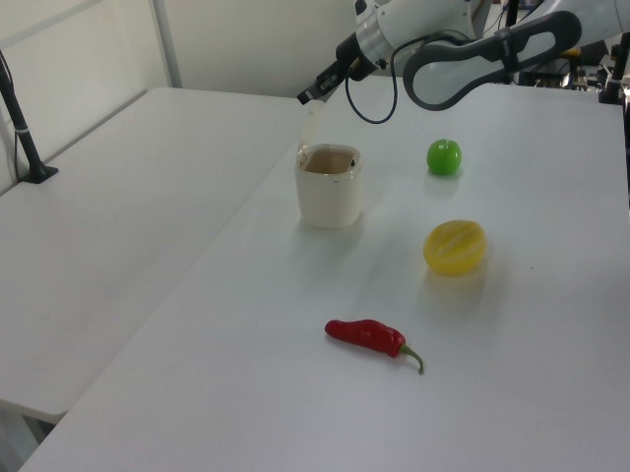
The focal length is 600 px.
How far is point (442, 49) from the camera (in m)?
0.906
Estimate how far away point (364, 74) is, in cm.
105.4
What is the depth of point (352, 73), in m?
1.050
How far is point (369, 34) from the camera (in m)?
0.993
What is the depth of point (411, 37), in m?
0.973
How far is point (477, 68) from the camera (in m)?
0.885
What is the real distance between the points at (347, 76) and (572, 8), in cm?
37.5
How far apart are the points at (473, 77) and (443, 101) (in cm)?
5.8
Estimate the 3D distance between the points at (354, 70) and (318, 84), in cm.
6.8
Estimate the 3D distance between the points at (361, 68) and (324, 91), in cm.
7.7
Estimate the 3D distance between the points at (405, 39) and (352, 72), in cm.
11.2
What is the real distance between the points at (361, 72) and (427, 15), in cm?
15.7
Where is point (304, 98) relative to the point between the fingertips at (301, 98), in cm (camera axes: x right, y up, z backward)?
0.6, -0.4, 1.7
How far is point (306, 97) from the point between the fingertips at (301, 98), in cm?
2.5
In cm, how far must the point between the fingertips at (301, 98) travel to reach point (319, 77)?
7.5
